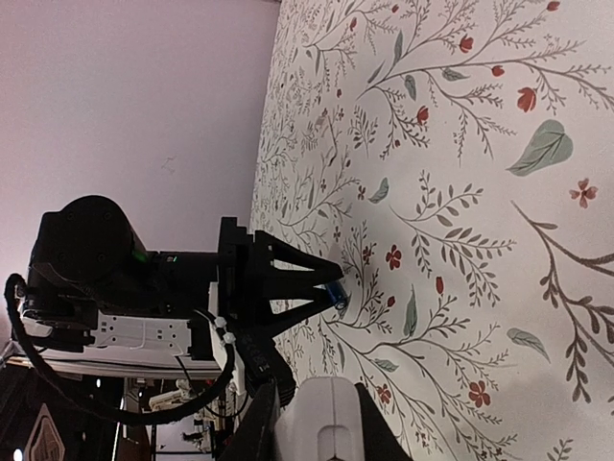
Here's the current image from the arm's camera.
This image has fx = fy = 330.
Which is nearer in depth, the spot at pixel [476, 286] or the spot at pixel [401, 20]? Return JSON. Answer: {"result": "spot at pixel [476, 286]"}
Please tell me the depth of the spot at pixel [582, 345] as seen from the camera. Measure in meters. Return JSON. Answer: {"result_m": 0.085}
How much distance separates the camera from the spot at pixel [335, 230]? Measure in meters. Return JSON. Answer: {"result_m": 0.302}
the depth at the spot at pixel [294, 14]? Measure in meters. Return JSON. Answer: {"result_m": 0.513}
